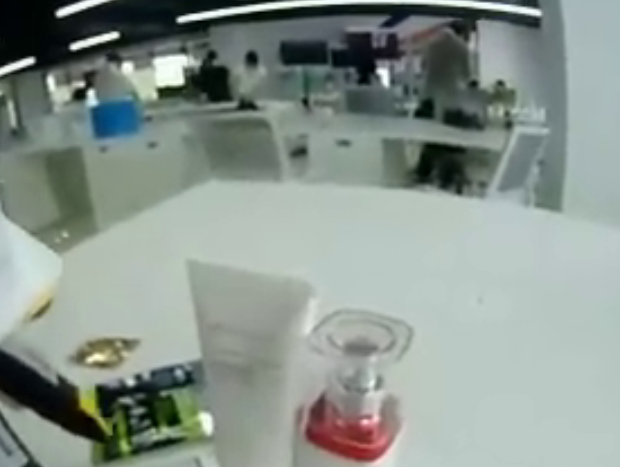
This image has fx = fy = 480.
Give the range difference of the spot at pixel (x=138, y=7) relative to the upright white tube at (x=244, y=404). Tell me briefly.
Something like 4.6 m.
Next, the distance between the upright white tube at (x=244, y=404) and the spot at pixel (x=303, y=165). Tell me briefly.
2.4 m
camera to the spot at pixel (x=210, y=28) distance pls
Tell me briefly.
Roughly 5.1 m.
Which lies at a shorter distance from the camera: the spot at pixel (x=41, y=102) or the spot at pixel (x=303, y=165)? Tell me briefly.
The spot at pixel (x=303, y=165), it seems.
What's the additional depth of the spot at pixel (x=379, y=46) compared with the spot at pixel (x=273, y=452)? Answer in a sentence.
The spot at pixel (x=379, y=46) sits 4.7 m further back.
